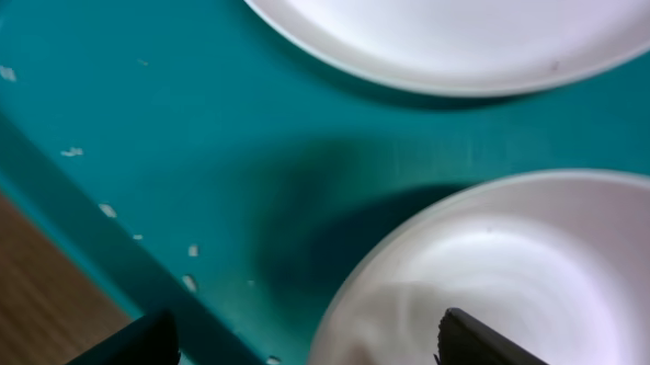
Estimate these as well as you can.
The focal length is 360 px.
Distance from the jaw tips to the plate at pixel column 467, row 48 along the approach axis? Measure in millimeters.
Something like 65 millimeters.
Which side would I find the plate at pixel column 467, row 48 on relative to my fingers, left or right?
It's right for the plate at pixel column 467, row 48.
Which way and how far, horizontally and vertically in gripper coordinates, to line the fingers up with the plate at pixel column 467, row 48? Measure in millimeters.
The gripper should go 57 millimeters right and 67 millimeters up.
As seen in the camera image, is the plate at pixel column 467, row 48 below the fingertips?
No.
